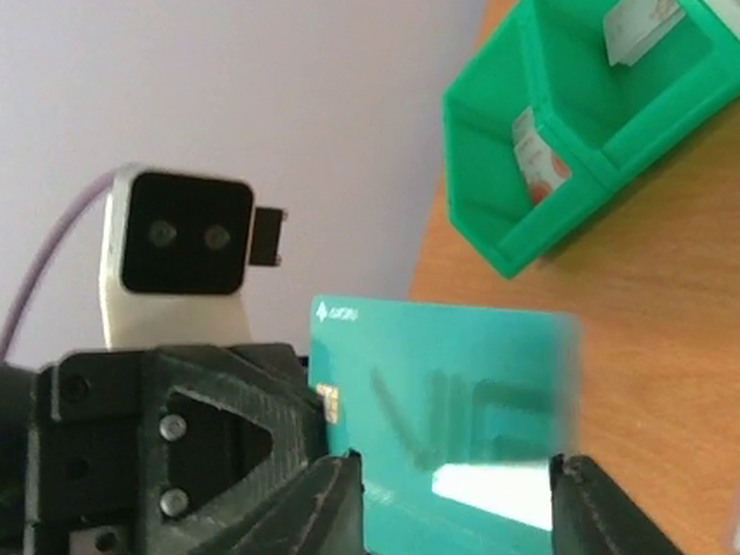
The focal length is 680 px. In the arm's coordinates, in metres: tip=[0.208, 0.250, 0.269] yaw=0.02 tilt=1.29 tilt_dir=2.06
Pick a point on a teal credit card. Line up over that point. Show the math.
Teal credit card: at (450, 398)
Spot straight below the gripper: (547, 506)
Gap right in the image ≈ -0.018 m
Gap up in the image ≈ 0.021 m
Image right, in the arm's axes = (cos(yaw), sin(yaw)) = (cos(0.02), sin(0.02)) = (1.000, 0.020)
Image up, in the arm's axes = (-sin(yaw), cos(yaw)) = (-0.020, 1.000)
Move = gap right × image right + gap up × image up = -0.018 × (1.000, 0.020) + 0.021 × (-0.020, 1.000) = (-0.018, 0.021) m
Goal = tip + move = (0.208, 0.250) + (-0.018, 0.021) = (0.190, 0.271) m
Length of the move = √((-0.018)² + 0.021²) = 0.028 m
Already lined up (within 0.02 m)? 0.028 ≥ 0.02, so no
